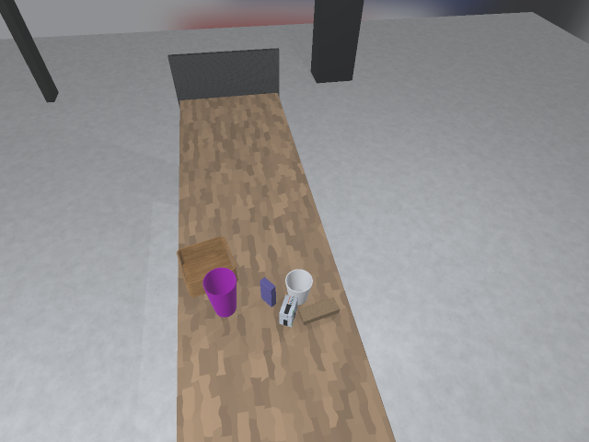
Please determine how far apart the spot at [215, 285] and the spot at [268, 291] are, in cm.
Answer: 16 centimetres
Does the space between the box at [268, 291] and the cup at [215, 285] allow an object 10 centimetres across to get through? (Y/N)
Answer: N
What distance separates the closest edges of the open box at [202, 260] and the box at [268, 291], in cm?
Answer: 10 centimetres
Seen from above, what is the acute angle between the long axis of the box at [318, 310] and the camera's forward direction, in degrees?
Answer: 67 deg
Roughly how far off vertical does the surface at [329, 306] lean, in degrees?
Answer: 89 deg
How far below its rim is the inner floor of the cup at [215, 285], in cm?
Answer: 14 centimetres
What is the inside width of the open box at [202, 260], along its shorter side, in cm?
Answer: 14 centimetres
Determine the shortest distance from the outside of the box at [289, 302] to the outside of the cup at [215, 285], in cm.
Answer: 13 centimetres
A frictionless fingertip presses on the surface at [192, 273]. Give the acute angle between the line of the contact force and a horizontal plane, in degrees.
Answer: 90 deg
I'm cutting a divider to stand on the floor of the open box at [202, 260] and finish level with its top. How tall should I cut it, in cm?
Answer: 7 centimetres
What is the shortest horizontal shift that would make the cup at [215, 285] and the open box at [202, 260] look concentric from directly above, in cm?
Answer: 14 centimetres
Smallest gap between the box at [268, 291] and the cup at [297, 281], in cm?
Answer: 3 centimetres
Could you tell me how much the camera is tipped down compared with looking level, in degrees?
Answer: 48 deg
